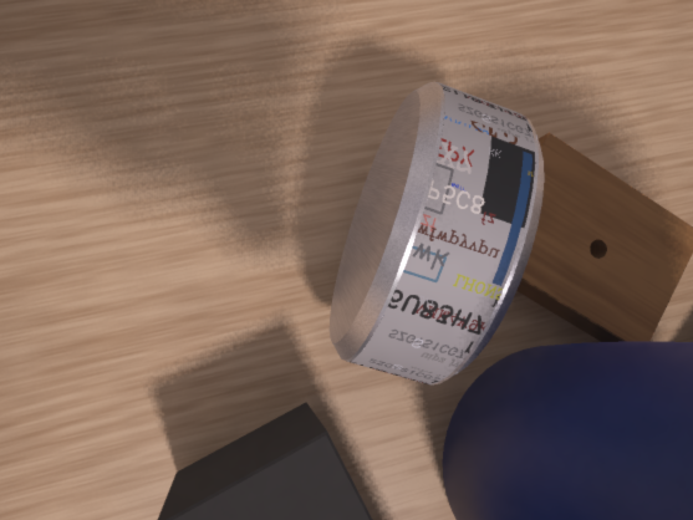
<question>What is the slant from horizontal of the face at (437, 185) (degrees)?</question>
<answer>around 5 deg</answer>
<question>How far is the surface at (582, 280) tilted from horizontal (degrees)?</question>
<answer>around 0 deg</answer>
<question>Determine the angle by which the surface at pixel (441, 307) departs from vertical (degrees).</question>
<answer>around 60 deg</answer>
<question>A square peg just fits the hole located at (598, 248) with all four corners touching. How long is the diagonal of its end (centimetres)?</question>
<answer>around 0.7 cm</answer>
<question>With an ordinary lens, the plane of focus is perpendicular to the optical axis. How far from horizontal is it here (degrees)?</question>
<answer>around 11 deg</answer>
